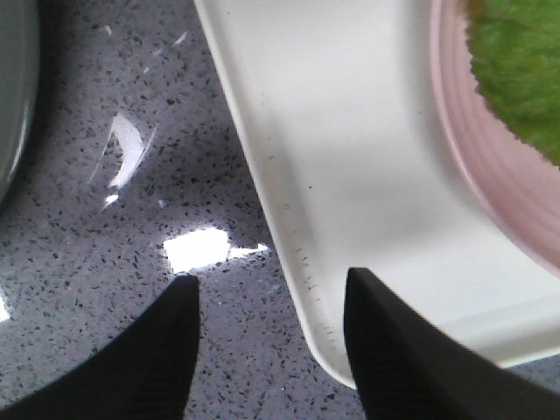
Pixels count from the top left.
For the fingers to line up with the pink plate at <514, 183>, the hand should shift 3.8 inches right.
For the fingertips to be even with the pink plate at <514, 183>, the arm must advance 2.2 inches.
The end-effector-frame vertical offset from the gripper line to the pink plate at <514, 183> comes out to 0.5 inches up.
